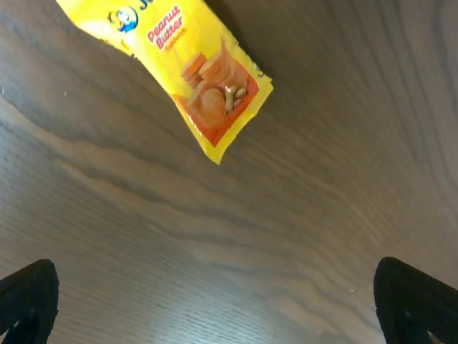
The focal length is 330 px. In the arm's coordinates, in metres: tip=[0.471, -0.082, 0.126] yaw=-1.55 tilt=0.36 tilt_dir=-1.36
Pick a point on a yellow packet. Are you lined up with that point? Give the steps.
Yellow packet: pixel (155, 20)
Spot straight below the gripper: (140, 147)
Offset right in the image ≈ 0.007 m
Offset up in the image ≈ 0.076 m
Image right, in the arm's axes = (cos(yaw), sin(yaw)) = (cos(-1.55), sin(-1.55)) = (0.021, -1.000)
Image up, in the arm's axes = (-sin(yaw), cos(yaw)) = (1.000, 0.021)
Move = offset right × image right + offset up × image up = 0.007 × (0.021, -1.000) + 0.076 × (1.000, 0.021) = (0.076, -0.005) m
Target = tip + move = (0.471, -0.082) + (0.076, -0.005) = (0.547, -0.087) m
Length of the move = √(0.076² + (-0.005)²) = 0.076 m
Lined up (within 0.02 m)? 0.076 ≥ 0.02, so no
